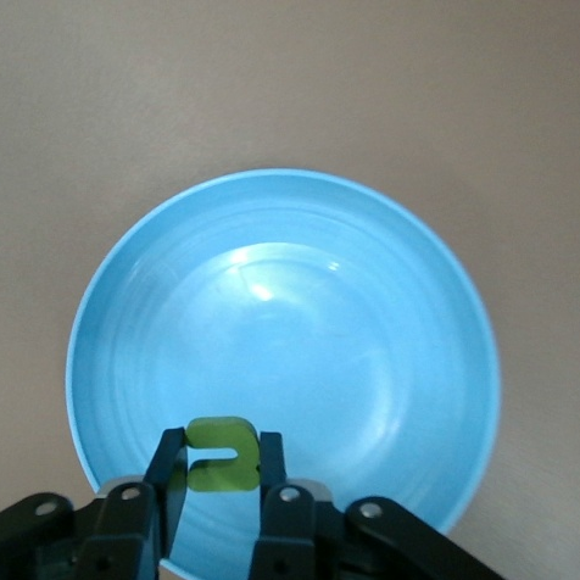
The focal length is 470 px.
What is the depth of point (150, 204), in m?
0.250
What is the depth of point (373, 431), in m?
0.231
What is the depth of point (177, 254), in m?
0.234
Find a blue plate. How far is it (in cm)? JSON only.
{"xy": [284, 299], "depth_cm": 23.6}
